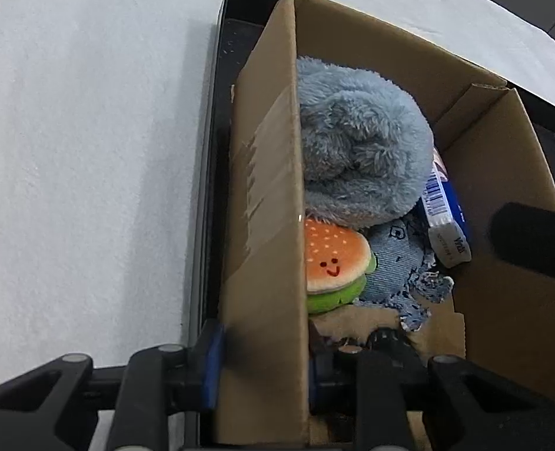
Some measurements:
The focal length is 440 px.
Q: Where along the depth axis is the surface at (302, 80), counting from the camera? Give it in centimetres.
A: about 20.8 cm
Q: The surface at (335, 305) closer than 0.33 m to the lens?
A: yes
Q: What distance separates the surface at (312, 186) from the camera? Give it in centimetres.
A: about 21.8 cm
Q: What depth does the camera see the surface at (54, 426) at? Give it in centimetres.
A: about 6.4 cm
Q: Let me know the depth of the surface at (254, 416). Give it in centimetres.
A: about 12.2 cm
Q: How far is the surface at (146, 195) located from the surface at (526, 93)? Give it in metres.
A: about 0.391 m
